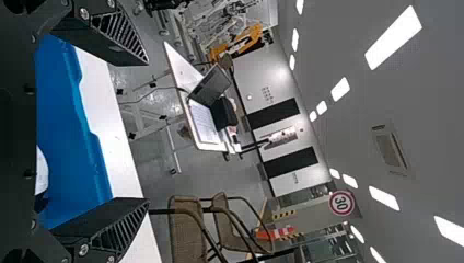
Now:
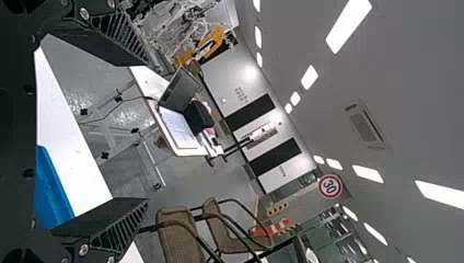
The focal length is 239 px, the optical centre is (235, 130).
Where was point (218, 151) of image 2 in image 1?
[236, 149]
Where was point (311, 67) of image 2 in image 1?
[344, 79]
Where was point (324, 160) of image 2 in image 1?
[340, 175]
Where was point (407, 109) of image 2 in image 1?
[440, 140]
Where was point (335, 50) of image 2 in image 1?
[372, 67]
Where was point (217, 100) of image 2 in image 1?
[242, 96]
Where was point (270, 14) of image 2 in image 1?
[313, 20]
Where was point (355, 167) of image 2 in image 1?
[371, 188]
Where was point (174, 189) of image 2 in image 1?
[188, 177]
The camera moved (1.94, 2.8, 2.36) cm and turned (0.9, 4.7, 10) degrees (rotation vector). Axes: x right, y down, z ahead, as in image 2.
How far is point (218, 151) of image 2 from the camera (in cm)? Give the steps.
In image 1: (236, 149)
Lens distortion: small
Without the rotation = (236, 149) rotated by (-0.9, -4.7, -10) degrees = (220, 154)
Shift in y = 154 - 151 = 3 px, too small to triangulate
Depth by eye ≈ 195.7 cm
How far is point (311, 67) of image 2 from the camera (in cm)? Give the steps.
In image 1: (344, 79)
Lens distortion: small
Without the rotation = (344, 79) rotated by (-0.9, -4.7, -10) degrees = (311, 69)
Shift in y = 69 - 67 = 2 px, too small to triangulate
Depth by eye ≈ 482.9 cm
